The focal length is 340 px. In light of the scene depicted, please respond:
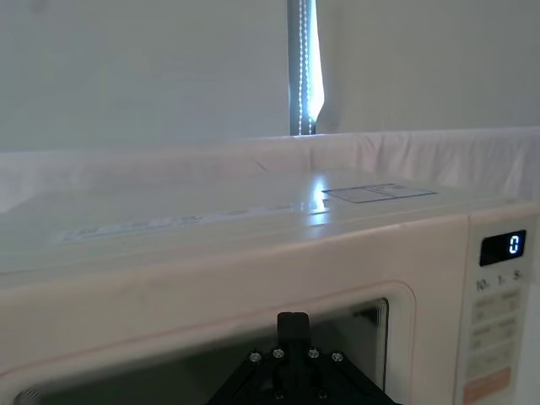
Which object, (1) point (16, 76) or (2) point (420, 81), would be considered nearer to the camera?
(1) point (16, 76)

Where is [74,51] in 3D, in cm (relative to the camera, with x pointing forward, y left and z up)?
(60.8, 36.4, 27.8)

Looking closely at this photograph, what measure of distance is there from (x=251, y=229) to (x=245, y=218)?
29 millimetres

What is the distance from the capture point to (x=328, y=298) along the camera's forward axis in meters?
0.211

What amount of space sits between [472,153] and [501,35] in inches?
15.62

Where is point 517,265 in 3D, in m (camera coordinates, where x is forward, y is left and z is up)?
(0.278, -0.205, -0.053)

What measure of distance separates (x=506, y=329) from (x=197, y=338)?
0.884ft

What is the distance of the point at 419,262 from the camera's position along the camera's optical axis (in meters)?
0.235

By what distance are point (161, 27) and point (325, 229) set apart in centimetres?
61.4

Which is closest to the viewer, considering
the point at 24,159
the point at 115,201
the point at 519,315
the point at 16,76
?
the point at 519,315

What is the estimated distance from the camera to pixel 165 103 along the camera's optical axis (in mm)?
681

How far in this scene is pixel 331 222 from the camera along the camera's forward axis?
237mm

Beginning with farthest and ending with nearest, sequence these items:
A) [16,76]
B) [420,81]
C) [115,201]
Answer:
[420,81] → [16,76] → [115,201]

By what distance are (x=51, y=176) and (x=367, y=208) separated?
40.3 cm

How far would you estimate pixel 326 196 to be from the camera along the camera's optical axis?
0.326 m

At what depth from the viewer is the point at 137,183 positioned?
0.468 meters

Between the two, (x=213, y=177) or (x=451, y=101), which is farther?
(x=451, y=101)

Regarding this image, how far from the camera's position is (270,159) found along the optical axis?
21.16 inches

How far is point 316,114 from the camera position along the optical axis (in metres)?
0.796

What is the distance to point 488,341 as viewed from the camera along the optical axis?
28.2 centimetres

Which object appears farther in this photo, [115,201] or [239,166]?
[239,166]

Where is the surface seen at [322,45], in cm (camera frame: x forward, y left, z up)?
(76.7, -11.4, 36.3)

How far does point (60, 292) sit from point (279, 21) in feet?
2.381
